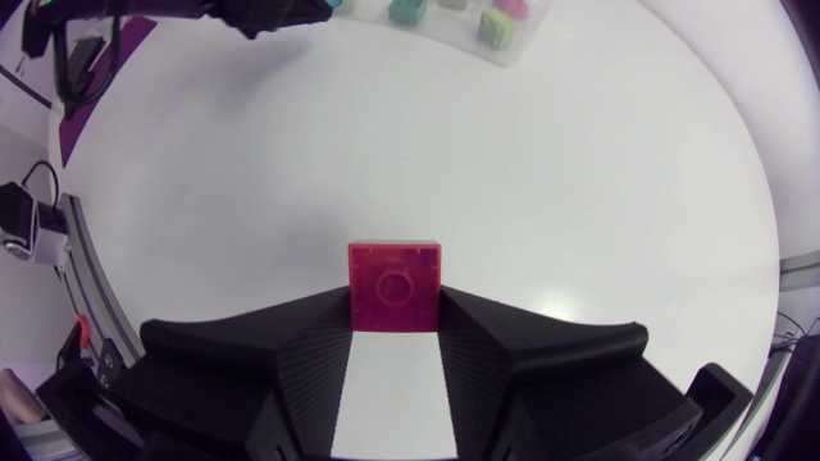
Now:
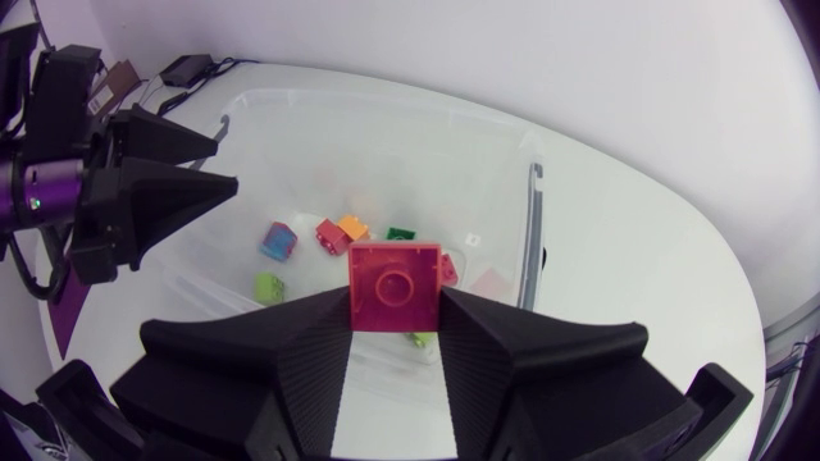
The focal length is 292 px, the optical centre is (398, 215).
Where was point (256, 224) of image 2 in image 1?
out of view
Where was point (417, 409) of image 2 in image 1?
[490, 99]
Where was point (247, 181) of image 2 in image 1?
out of view
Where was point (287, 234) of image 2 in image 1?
out of view
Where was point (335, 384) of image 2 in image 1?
on the gripper
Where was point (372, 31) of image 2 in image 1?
out of view
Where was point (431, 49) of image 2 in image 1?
out of view
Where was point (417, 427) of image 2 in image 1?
[490, 118]
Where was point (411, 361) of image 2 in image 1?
[485, 57]
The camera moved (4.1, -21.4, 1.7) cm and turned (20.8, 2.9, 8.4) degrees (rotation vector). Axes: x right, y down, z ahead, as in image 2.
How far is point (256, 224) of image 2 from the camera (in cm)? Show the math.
In image 1: out of view, so can't triangulate
Estimated depth: about 30.6 cm
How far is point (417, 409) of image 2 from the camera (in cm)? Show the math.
In image 1: (490, 99)
Lens distortion: too large to triangulate
Estimated depth: about 24.3 cm
